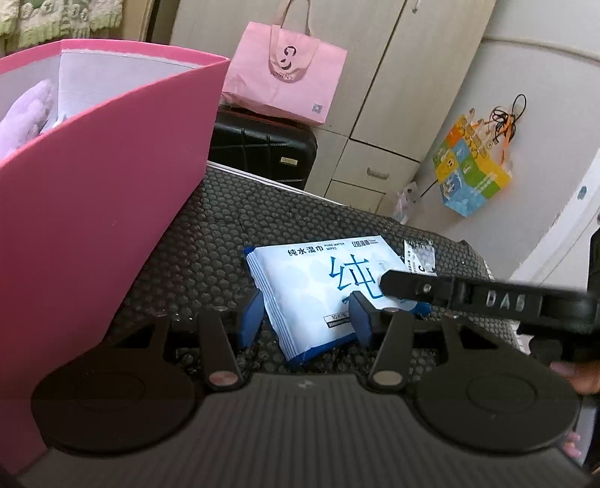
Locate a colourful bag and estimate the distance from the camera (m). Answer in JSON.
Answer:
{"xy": [468, 176], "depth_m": 0.653}

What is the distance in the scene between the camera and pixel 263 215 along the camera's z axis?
235mm

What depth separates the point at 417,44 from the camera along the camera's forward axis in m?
0.751

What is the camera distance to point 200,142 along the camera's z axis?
0.636ft

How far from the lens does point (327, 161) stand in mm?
1043

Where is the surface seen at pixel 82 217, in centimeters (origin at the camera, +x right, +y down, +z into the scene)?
(-7.7, -0.5, 7.6)

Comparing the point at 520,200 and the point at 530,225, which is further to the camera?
the point at 520,200

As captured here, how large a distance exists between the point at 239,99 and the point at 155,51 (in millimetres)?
600

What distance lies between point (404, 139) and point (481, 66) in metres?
0.459

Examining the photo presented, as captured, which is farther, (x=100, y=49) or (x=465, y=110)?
(x=465, y=110)

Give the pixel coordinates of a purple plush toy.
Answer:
(26, 116)

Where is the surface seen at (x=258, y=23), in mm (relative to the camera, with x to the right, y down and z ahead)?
(-138, -644, 681)

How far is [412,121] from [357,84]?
0.265 m

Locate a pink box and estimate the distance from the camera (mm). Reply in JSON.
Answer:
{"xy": [93, 210], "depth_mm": 82}

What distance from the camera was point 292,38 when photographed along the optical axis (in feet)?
2.228

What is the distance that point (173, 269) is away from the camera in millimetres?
164

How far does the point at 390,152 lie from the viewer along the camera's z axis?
1.038 meters

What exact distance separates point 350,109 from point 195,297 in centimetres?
91.8

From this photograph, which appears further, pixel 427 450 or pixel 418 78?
pixel 418 78

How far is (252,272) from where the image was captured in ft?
0.589
